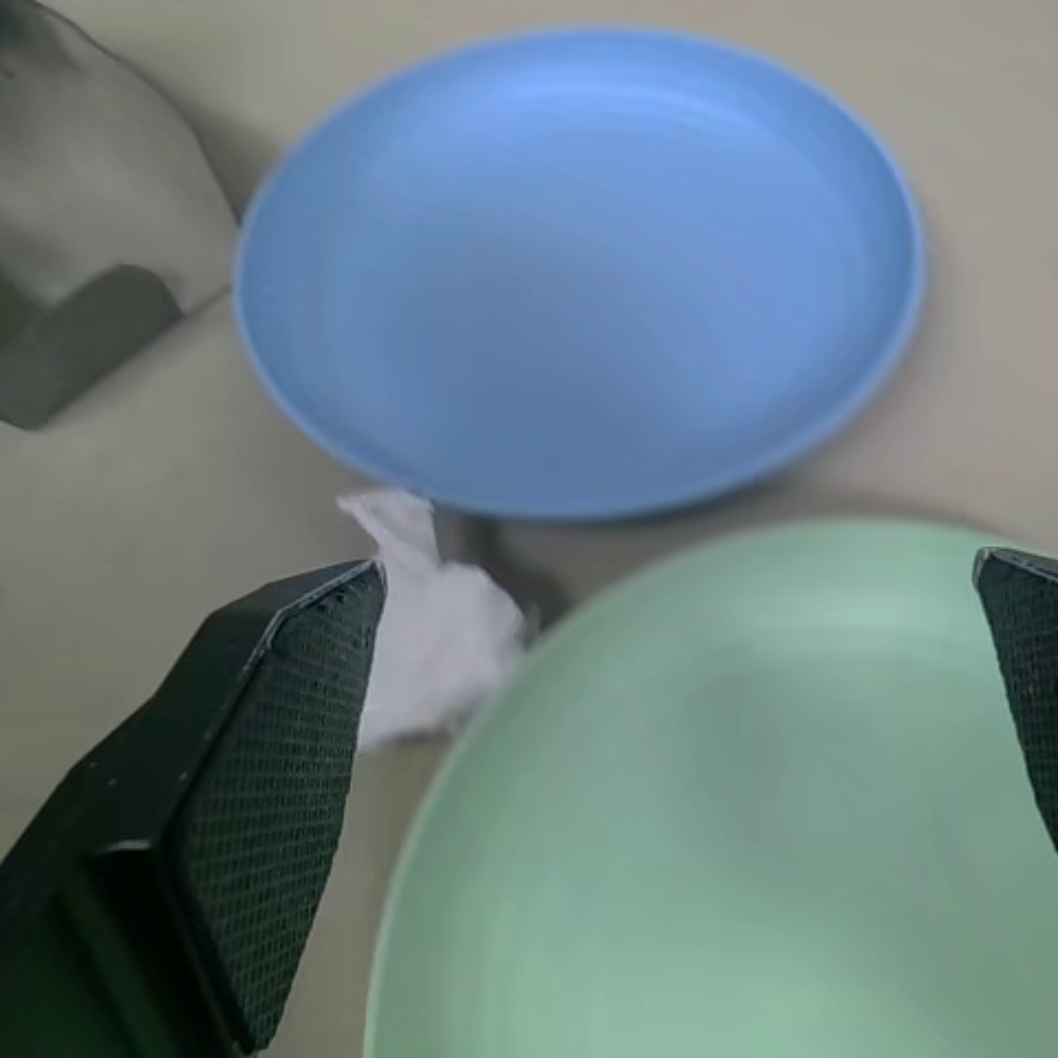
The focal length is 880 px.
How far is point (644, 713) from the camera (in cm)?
19.5
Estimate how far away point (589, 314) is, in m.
0.26
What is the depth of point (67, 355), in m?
0.24
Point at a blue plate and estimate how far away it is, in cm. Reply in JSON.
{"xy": [580, 274], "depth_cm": 27.1}
